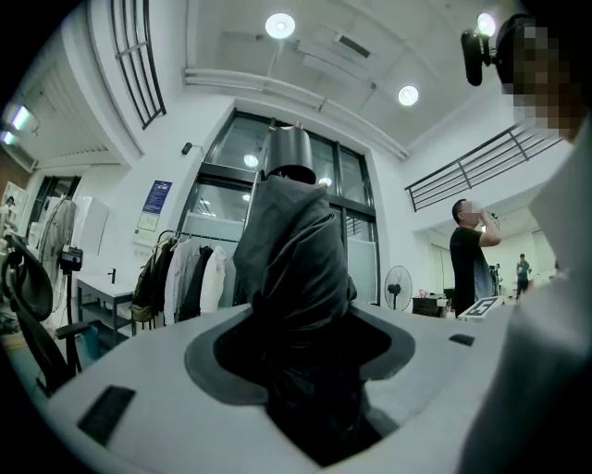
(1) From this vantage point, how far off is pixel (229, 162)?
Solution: 7.1 feet.
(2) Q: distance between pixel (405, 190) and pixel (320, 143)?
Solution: 9.0 feet.
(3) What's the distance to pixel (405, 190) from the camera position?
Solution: 11.0 feet.
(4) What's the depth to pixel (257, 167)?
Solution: 7.1 feet.
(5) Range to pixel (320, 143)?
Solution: 10.0 feet.
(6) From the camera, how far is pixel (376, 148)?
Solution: 10.7 feet.
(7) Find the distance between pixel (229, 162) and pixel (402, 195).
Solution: 13.8 feet.
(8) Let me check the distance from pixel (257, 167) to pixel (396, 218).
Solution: 10.2 feet.
